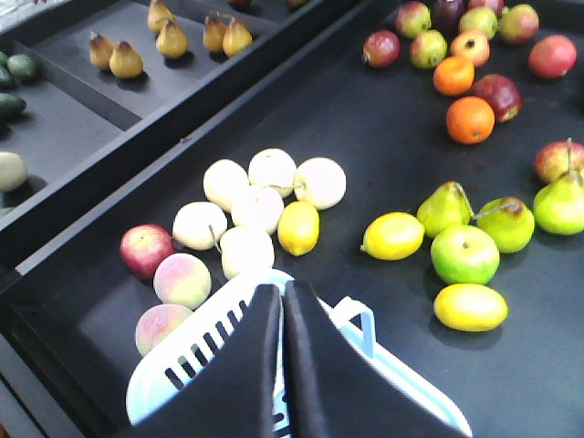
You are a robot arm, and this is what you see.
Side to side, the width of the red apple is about 2.9 inches.
